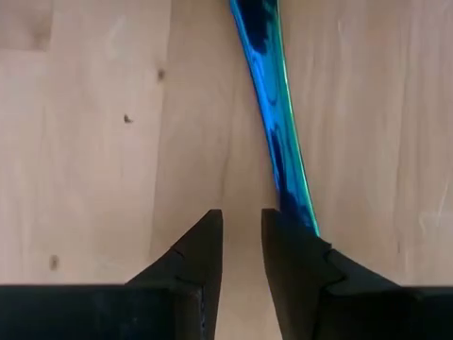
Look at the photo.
Along the gripper's pointing direction, would the blue-teal utensil handle @ (266, 58) lie beyond a 80 mm advance?
Answer: no
If the end effector should aim straight at the blue-teal utensil handle @ (266, 58), what in-plane move is needed (millimetres)?
Answer: right by 9 mm, then up by 57 mm
